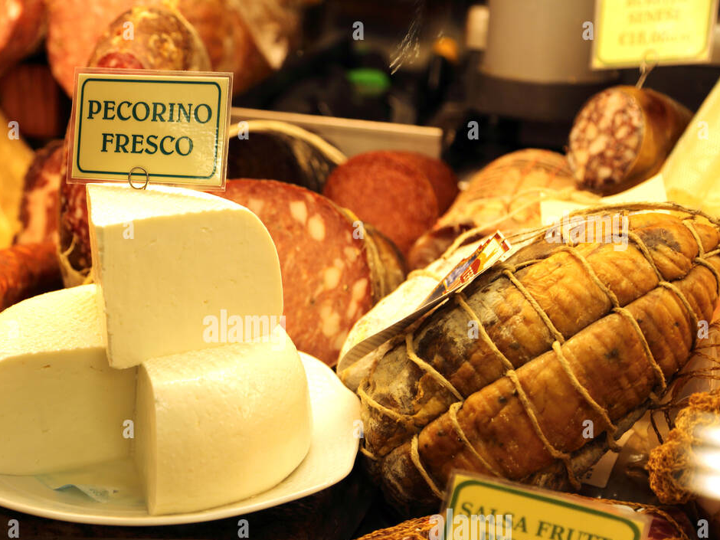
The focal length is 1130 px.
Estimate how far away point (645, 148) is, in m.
0.773
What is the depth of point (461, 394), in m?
0.613
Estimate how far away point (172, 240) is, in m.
0.591
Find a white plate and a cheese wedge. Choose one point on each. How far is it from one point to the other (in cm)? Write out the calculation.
White plate: at (119, 478), depth: about 64.1 cm
Cheese wedge: at (178, 270), depth: about 59.8 cm
Gap in the image plane: about 12.0 cm
Depth gap = 64.1 - 59.8 = 4.3 cm
Total distance = sqrt(gap in the image plane^2 + depth gap^2) = sqrt(12.0^2 + 4.3^2) = 12.7 cm
